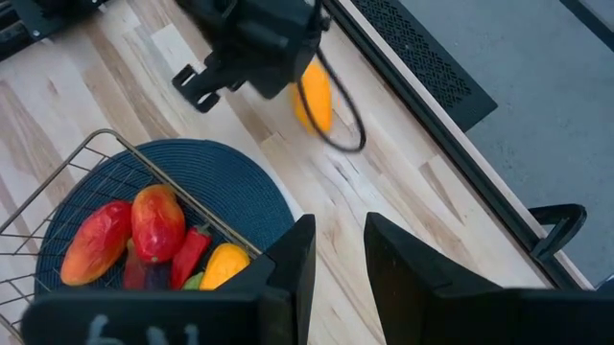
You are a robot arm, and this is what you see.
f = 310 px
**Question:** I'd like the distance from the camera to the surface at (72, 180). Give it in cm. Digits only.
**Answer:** 47.6

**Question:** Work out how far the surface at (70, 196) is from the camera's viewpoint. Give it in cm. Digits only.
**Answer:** 46.7

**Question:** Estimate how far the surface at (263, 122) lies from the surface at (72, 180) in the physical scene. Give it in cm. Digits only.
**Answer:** 31.0

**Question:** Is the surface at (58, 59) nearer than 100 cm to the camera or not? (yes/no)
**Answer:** Yes.

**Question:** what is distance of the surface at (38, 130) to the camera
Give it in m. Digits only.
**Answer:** 0.496

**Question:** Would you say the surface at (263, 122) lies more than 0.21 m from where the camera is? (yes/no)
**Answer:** Yes.

